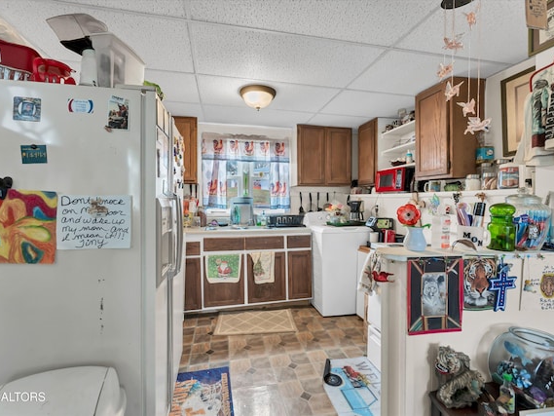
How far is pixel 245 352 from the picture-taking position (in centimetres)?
217

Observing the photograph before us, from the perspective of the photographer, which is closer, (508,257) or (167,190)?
(508,257)

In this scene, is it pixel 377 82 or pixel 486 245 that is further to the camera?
pixel 377 82

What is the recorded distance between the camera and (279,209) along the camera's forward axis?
3.71 m

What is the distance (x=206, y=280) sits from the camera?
9.27 feet

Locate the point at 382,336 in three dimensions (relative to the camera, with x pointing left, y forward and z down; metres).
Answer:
(-0.42, 1.02, 0.52)

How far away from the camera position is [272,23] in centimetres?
147

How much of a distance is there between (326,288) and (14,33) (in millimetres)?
3287

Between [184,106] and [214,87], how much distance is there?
0.68 metres

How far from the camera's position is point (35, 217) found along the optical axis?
0.90 m

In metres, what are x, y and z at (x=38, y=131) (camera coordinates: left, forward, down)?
(0.90, 0.90, -0.29)

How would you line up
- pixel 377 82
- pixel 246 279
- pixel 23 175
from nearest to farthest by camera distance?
1. pixel 23 175
2. pixel 377 82
3. pixel 246 279

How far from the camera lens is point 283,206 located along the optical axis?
3.73 metres

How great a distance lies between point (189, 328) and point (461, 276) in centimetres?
252

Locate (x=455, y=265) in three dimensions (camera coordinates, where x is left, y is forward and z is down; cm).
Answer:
(-67, 96, 22)

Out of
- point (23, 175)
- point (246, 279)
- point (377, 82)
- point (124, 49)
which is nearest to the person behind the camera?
point (23, 175)

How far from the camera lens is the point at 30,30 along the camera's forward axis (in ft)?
4.95

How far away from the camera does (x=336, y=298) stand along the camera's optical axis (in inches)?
112

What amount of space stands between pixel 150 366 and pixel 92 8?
1.86 m

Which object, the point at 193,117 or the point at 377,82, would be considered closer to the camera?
the point at 377,82

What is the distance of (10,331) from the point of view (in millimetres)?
907

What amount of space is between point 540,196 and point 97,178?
190 cm

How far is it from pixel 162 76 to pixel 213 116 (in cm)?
107
